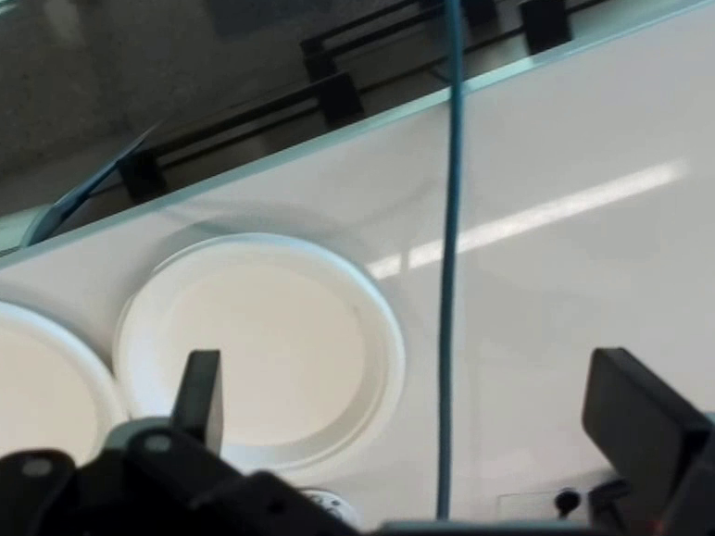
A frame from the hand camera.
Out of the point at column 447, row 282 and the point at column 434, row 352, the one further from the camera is the point at column 434, row 352.
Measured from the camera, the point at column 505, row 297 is 52.8 cm away.
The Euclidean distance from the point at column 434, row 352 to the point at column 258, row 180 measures 19.1 cm.
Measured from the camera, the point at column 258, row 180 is 48.6 cm away.
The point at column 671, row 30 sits 46.4 cm from the camera.
